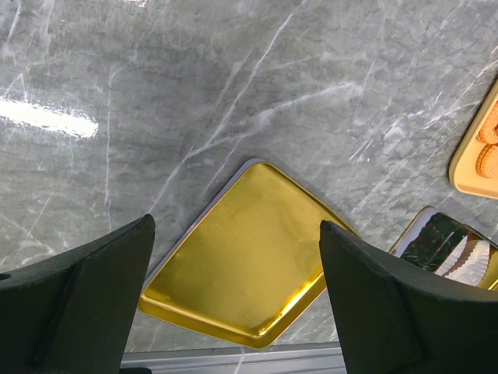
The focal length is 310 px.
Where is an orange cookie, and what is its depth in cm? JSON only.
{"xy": [486, 165], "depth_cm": 33.9}
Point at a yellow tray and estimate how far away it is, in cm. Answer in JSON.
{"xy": [243, 273], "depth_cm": 30.7}
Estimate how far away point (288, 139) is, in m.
0.256
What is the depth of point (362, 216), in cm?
32.8
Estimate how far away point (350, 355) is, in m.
0.104
